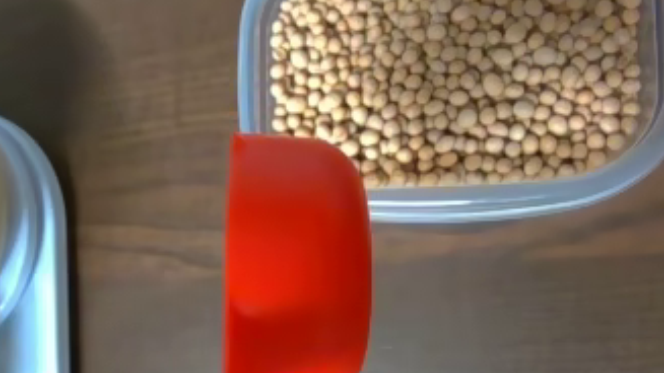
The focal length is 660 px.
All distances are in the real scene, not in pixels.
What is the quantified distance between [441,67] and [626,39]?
0.06m

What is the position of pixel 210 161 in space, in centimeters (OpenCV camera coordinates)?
(-6.7, -1.4, 35.5)

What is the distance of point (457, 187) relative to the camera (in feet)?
0.83

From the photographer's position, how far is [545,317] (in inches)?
12.02

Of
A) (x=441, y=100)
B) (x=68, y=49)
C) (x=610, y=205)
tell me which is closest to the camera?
(x=441, y=100)

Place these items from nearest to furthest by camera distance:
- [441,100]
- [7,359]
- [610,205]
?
[441,100], [610,205], [7,359]

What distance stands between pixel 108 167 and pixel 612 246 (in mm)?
259

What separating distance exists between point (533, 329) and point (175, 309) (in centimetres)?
17.8

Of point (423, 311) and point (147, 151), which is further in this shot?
point (147, 151)

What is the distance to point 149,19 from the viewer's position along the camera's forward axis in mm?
377

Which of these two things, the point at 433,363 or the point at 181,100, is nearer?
the point at 433,363

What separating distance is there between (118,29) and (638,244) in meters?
0.29

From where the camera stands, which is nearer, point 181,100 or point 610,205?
point 610,205

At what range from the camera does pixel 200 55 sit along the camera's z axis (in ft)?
1.20

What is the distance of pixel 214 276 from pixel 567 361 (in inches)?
6.80

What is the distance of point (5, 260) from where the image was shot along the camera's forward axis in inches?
13.09

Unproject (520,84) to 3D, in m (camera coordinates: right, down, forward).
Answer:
(0.070, -0.038, 0.269)

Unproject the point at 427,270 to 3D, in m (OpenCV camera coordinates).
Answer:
(0.044, 0.040, 0.320)

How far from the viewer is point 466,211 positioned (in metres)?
0.25

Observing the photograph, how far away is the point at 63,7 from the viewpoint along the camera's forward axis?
1.289ft

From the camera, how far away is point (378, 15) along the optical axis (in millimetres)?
286

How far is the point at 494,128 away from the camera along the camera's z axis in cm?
26.6

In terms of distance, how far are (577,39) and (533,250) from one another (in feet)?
0.31
